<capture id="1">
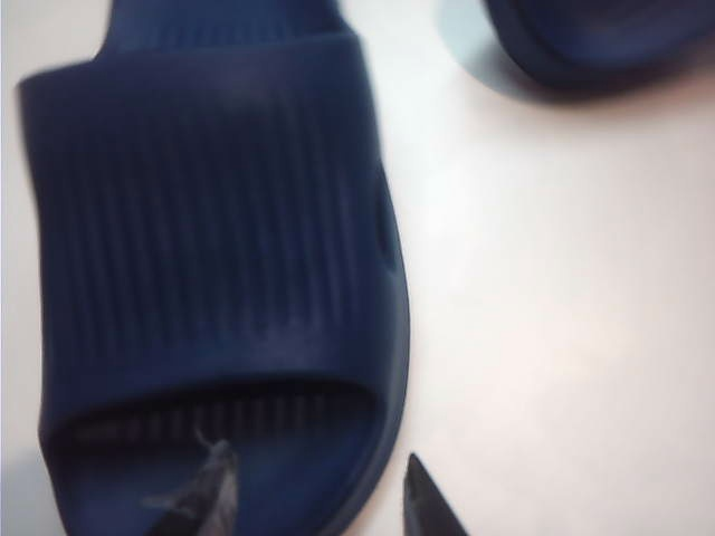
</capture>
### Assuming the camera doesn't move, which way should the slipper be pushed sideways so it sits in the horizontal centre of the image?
left

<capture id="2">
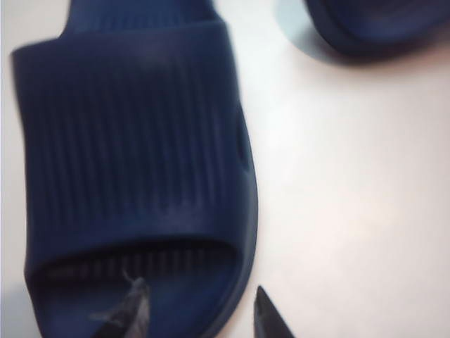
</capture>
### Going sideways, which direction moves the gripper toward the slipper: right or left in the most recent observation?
right

